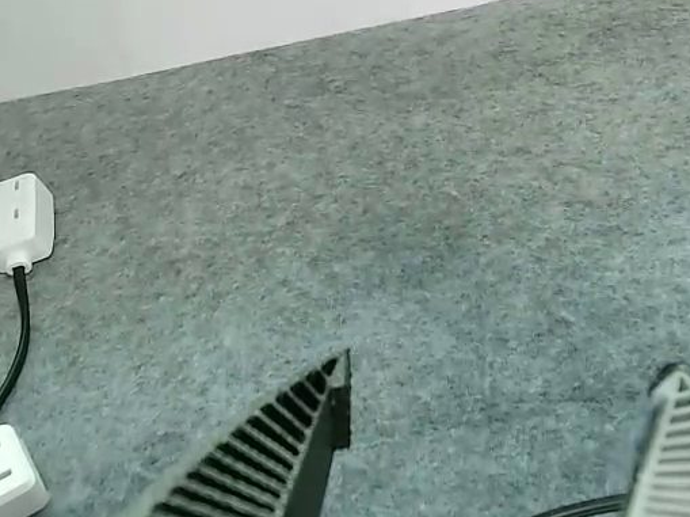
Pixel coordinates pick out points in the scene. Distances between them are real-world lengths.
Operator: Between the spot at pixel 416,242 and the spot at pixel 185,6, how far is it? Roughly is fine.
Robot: 24 centimeters
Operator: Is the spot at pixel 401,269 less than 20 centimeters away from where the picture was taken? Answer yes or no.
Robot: no
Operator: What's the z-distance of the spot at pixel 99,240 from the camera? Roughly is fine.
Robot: Roughly 31 centimeters.
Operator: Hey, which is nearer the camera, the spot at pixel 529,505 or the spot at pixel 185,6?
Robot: The spot at pixel 529,505 is nearer.
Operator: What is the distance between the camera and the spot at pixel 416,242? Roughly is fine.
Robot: That's 28 centimeters.
